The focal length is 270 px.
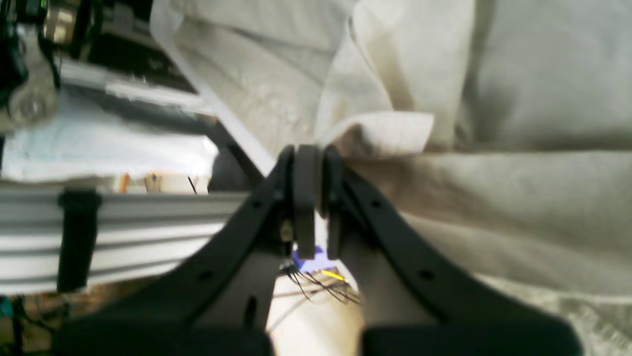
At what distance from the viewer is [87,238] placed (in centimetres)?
20.7

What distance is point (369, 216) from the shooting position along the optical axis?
0.08 m

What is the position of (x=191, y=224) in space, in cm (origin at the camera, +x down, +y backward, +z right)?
(4.5, -26.5, -12.3)

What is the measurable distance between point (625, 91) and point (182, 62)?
573 millimetres

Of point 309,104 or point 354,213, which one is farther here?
point 309,104

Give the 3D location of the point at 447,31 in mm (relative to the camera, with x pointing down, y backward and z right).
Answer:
(-82, -150, 73)

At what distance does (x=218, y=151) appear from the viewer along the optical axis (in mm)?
1076

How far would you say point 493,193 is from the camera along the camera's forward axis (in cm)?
13.5

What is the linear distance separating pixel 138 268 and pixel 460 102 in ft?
0.94

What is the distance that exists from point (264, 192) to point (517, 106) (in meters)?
0.14

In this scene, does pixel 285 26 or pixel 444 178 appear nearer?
pixel 444 178

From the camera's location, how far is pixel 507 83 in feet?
0.48

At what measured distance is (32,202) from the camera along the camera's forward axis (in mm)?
203

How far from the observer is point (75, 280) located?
8.23 inches

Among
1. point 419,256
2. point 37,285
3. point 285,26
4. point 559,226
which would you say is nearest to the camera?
point 419,256

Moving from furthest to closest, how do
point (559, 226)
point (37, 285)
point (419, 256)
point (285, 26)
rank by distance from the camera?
point (285, 26) > point (37, 285) > point (559, 226) > point (419, 256)

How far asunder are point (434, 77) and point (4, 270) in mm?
321

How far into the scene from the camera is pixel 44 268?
201 millimetres

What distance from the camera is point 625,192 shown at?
0.11 metres

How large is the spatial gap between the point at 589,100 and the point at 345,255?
135mm

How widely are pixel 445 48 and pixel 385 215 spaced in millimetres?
122

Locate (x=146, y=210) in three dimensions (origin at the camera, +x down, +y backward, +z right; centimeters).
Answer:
(3.0, -25.2, -15.9)

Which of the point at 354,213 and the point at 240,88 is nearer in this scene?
the point at 354,213
